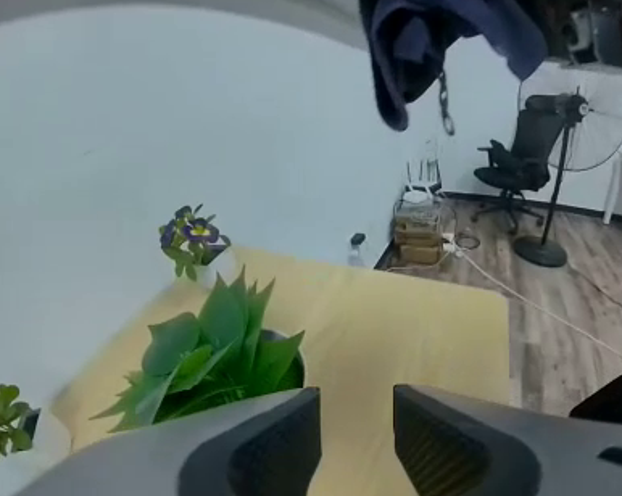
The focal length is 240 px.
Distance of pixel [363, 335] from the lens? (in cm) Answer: It's roughly 29.9 centimetres from the lens.
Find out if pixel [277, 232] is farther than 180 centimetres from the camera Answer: No.
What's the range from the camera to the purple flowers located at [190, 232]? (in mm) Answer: 403 millimetres from the camera.
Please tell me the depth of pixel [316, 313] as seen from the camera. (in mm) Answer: Pixel [316, 313] sits about 352 millimetres away.
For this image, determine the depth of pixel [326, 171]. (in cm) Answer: Pixel [326, 171] sits about 95.8 centimetres away.
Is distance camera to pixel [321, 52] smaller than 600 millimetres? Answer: No.
